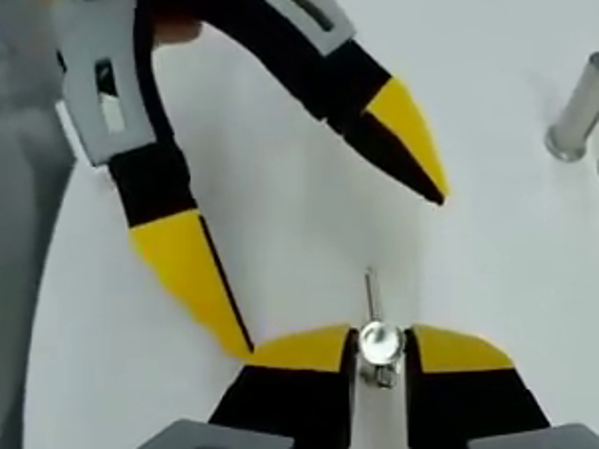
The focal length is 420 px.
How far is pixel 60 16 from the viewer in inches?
4.40

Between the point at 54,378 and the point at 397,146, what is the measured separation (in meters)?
0.20

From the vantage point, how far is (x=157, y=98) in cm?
12.0

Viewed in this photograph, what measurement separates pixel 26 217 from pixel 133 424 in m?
0.16

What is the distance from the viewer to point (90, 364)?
0.18m

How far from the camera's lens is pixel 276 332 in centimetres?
18.2

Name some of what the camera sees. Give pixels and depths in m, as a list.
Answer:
- cotter pin [369,295]: 0.178 m

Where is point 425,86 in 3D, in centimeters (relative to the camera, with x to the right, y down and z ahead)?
(7.5, -8.2, 23.3)

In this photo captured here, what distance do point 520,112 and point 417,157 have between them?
120mm

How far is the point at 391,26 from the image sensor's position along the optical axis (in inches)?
10.30

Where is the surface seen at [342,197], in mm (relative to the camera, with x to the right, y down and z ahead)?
(21, -13, 208)

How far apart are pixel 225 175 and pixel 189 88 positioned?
7.8cm

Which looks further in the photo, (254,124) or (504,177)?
(254,124)

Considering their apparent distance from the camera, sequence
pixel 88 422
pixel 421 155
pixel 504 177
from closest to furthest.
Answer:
1. pixel 421 155
2. pixel 88 422
3. pixel 504 177

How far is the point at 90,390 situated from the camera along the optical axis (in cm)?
17.9

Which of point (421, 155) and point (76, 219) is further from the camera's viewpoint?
point (76, 219)

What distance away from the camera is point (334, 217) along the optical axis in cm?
20.4

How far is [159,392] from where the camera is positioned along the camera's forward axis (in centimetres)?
17.6
